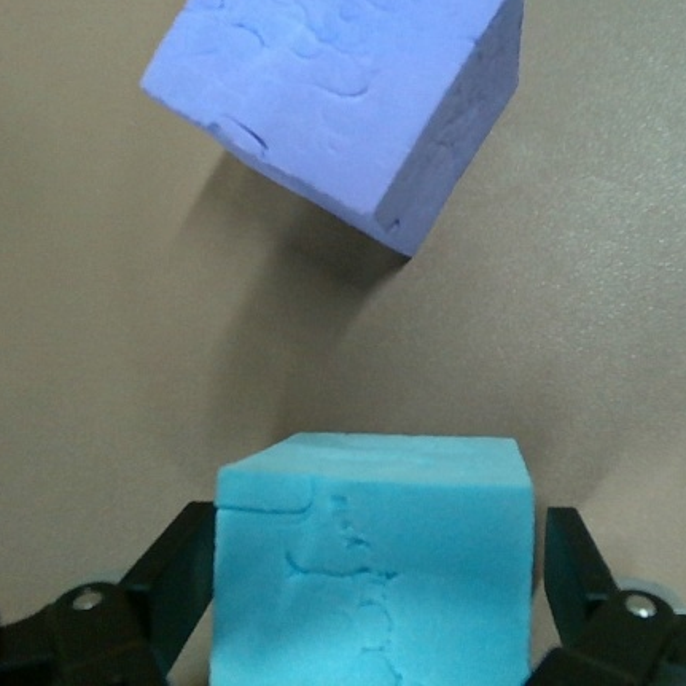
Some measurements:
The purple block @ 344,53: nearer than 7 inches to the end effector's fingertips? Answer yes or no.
Yes.
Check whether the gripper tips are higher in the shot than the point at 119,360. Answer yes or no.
No.
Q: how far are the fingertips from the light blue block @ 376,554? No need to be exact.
2 inches.
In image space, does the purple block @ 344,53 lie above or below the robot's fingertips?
Above.
